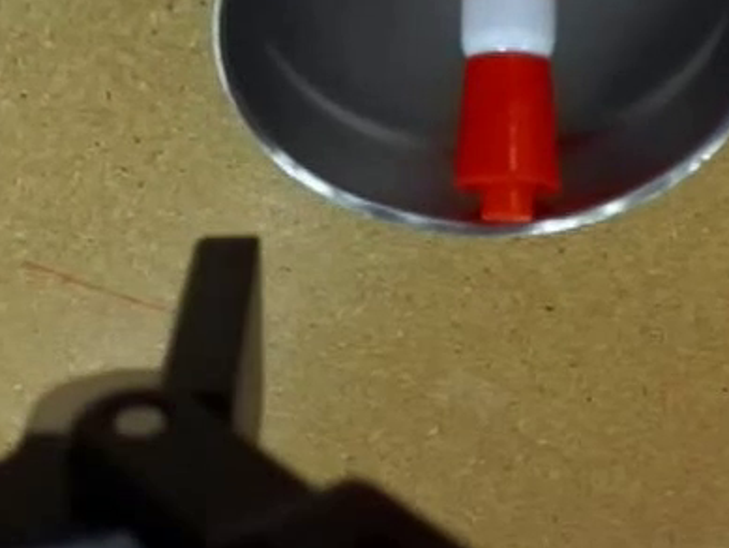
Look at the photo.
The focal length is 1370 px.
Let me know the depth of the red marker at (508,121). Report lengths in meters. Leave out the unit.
0.230

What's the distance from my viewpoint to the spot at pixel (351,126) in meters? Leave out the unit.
0.241

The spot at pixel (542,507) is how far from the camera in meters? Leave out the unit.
0.534

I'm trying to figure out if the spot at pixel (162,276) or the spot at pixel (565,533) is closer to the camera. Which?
spot at pixel (162,276)

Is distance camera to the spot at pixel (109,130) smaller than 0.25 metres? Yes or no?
No

